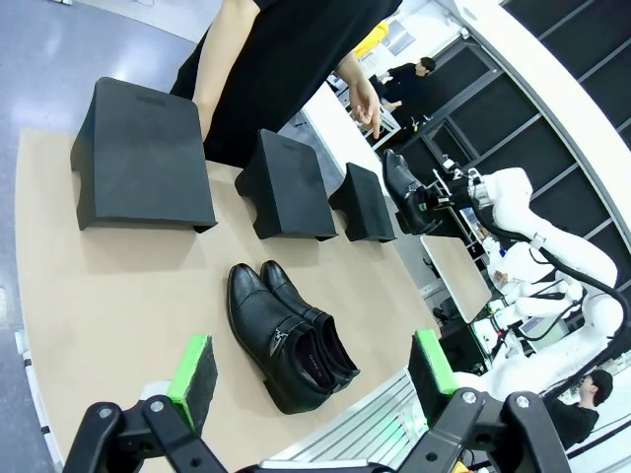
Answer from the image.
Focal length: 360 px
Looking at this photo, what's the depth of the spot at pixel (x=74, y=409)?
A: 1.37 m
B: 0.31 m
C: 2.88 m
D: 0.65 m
B: 0.31 m
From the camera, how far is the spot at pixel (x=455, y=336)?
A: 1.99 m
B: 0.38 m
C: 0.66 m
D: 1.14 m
A: 1.99 m
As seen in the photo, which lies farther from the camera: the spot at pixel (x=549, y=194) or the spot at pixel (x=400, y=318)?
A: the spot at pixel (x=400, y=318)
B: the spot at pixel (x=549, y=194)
B: the spot at pixel (x=549, y=194)
